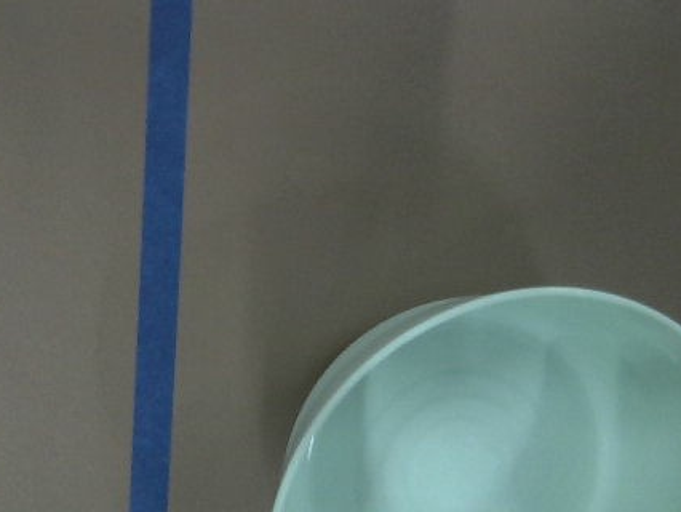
### Where along the depth axis is pixel (61,376), counting from the camera? Tell me briefly.
The camera is 7.1 inches from pixel (61,376).

### Estimate the distance between the camera and pixel (67,471). Tell me briefly.
7.3 inches from the camera.

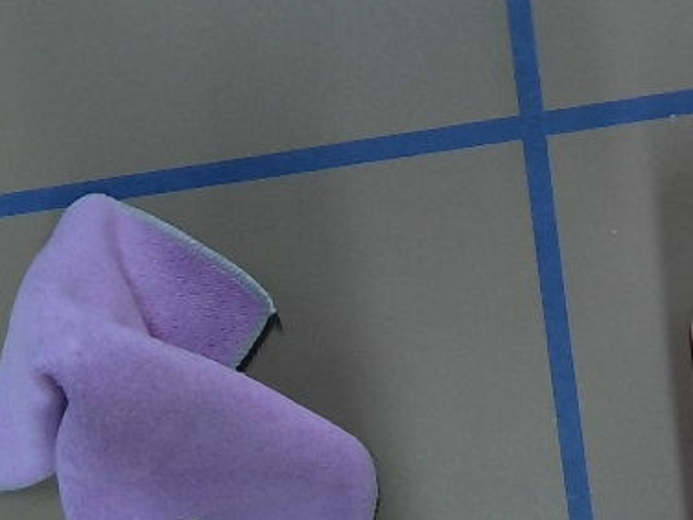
### Where along the depth axis is pixel (397,211), counting from the camera? Tell me briefly.
The camera is 14.5 inches from pixel (397,211).

### Estimate the distance between the camera and pixel (347,211). Tell me briefly.
14.6 inches from the camera.

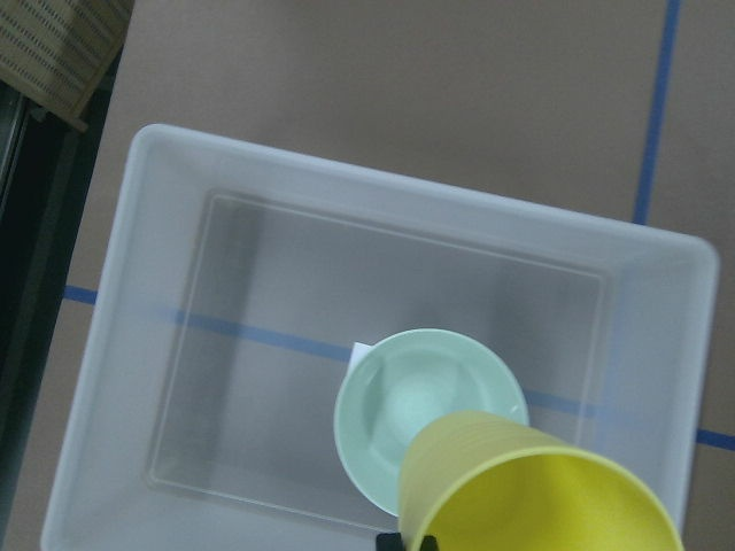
### Where along the depth axis is pixel (296,408), counting from the camera? Tell me briefly.
The camera is 14.9 inches from pixel (296,408).

### Estimate the distance between the camera and pixel (337,234). Tell me briefly.
15.2 inches from the camera.

